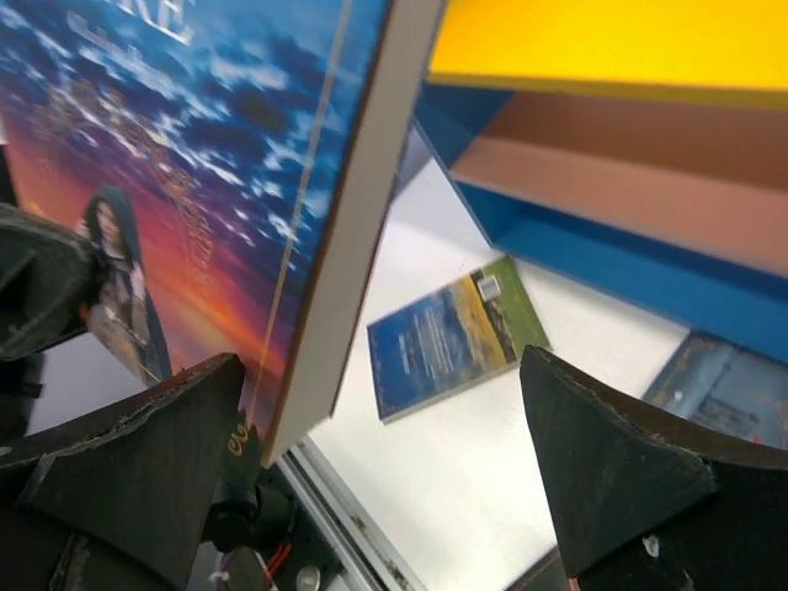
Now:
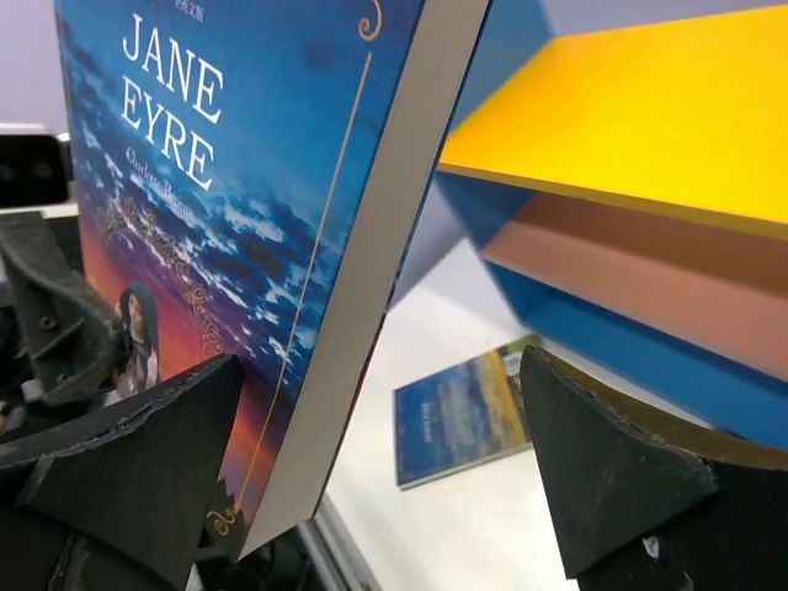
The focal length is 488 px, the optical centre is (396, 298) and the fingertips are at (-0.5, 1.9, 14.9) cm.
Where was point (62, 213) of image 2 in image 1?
out of view
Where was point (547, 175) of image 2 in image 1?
[526, 70]
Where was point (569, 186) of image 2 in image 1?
[550, 80]
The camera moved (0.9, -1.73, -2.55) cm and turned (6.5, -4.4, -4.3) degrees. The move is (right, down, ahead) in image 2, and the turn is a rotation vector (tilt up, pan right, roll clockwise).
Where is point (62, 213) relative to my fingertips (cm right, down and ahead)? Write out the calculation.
Same point in image 1: out of view, so can't triangulate
Estimated depth ≈ 26.1 cm
Right of the camera ≈ -18.1 cm
Down from the camera ≈ -4.6 cm
From the fingertips = (right, down, depth) - fingertips = (-18.1, -4.6, 26.1) - (-0.5, 1.9, 14.9) = (-17.6, -6.5, 11.2) cm
Would closing now pinch that exact spot? no
